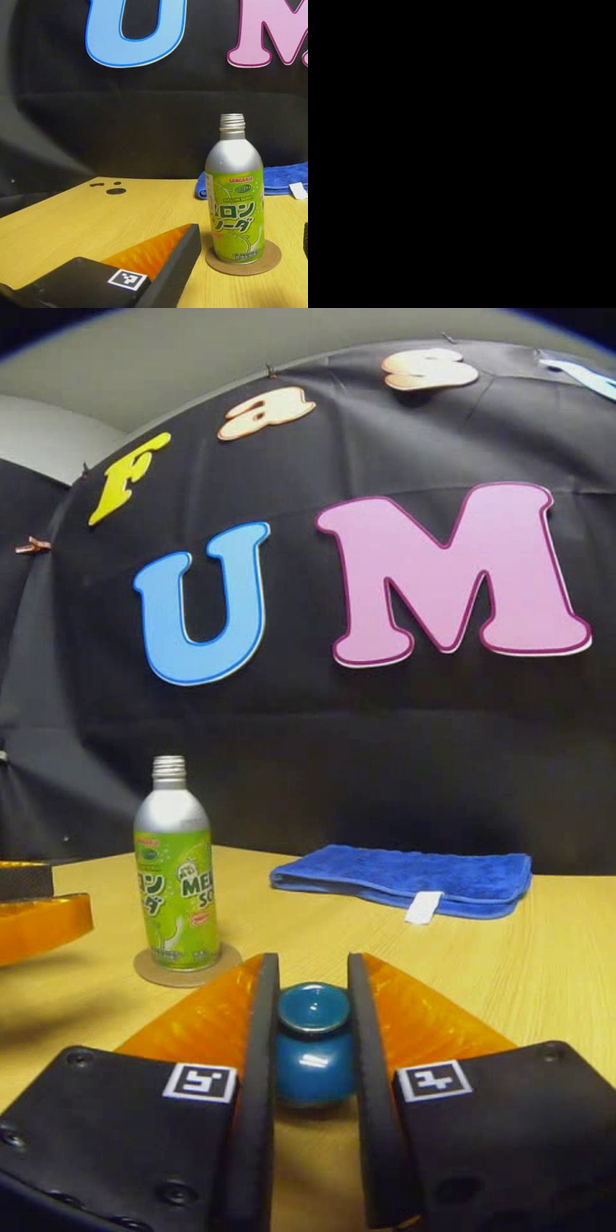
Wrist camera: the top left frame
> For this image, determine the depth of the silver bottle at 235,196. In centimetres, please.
20.1
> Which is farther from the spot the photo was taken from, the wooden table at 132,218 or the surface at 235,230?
wooden table at 132,218
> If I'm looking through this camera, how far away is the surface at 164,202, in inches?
19.0
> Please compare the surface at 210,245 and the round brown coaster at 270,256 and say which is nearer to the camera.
round brown coaster at 270,256
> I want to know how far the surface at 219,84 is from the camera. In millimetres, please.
504
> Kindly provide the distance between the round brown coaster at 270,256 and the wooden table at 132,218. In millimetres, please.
259
